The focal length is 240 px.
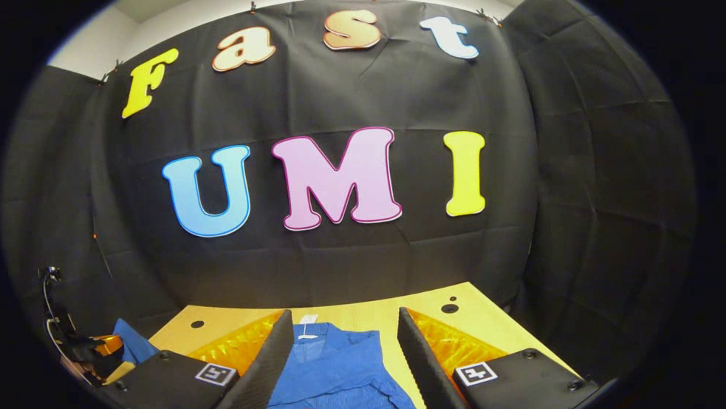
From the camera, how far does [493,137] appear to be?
73.9cm

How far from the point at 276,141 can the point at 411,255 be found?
1.983 feet

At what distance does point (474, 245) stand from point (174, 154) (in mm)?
1135

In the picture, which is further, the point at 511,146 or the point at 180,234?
the point at 511,146

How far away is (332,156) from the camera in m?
0.69

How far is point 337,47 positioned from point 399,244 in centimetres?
79.2

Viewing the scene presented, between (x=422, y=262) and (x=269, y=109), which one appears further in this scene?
(x=422, y=262)

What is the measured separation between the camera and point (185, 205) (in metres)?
0.62

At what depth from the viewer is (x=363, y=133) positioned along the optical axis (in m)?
0.69

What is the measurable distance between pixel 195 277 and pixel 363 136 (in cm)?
80.2

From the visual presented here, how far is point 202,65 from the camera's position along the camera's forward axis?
22.81 inches

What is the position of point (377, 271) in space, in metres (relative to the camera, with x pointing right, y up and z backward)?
(0.053, -0.253, -0.766)

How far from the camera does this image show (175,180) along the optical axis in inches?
23.80

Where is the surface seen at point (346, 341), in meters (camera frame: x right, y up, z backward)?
(-0.037, -0.410, -0.528)

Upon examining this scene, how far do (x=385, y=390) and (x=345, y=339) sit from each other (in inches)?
9.10

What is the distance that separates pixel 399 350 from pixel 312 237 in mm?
460

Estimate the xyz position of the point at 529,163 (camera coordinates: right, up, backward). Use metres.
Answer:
(0.672, 0.191, -0.764)

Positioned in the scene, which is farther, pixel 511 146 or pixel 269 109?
pixel 511 146

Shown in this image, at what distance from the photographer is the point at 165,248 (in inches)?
23.73

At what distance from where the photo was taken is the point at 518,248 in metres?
0.83

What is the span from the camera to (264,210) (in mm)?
695
